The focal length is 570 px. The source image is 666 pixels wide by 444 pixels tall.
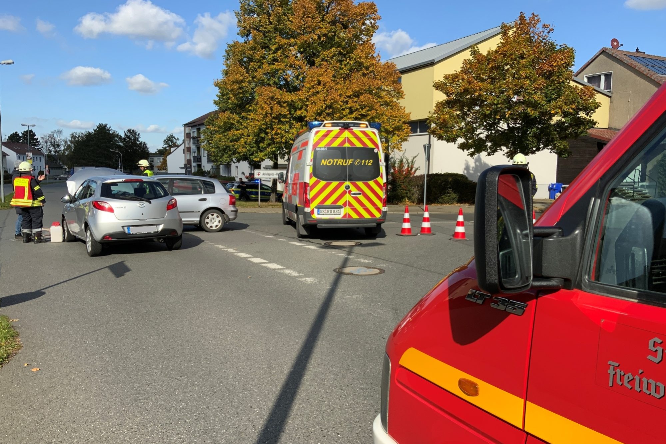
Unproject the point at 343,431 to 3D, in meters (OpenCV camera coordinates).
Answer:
(0.06, 1.31, 3.56)

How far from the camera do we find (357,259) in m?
10.8

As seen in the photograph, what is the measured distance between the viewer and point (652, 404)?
1.37 metres

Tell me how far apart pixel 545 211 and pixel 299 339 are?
3.93 metres

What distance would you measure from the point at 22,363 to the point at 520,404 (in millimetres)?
4591

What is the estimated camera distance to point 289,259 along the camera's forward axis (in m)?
10.7

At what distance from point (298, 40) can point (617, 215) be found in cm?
2875

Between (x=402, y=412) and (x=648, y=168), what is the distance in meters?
1.22

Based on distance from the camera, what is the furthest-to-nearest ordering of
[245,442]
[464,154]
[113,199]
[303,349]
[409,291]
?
1. [464,154]
2. [113,199]
3. [409,291]
4. [303,349]
5. [245,442]

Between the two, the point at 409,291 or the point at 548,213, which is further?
the point at 409,291

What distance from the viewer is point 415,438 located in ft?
6.83

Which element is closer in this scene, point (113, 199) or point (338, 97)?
point (113, 199)

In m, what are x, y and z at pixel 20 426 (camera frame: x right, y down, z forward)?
(-2.02, 1.32, 3.67)

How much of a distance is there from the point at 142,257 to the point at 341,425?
8.35 metres

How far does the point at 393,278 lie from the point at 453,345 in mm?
6740

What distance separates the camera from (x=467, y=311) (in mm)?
1881

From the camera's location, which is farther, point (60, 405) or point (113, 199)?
point (113, 199)

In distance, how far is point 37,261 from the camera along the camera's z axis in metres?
10.7

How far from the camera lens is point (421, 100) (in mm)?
34812

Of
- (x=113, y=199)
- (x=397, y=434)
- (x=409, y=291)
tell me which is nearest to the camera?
(x=397, y=434)

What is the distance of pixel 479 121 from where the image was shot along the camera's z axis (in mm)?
25875

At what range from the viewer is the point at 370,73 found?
97.1 ft

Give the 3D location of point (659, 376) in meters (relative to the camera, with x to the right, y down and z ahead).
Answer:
(0.78, 0.37, 1.37)
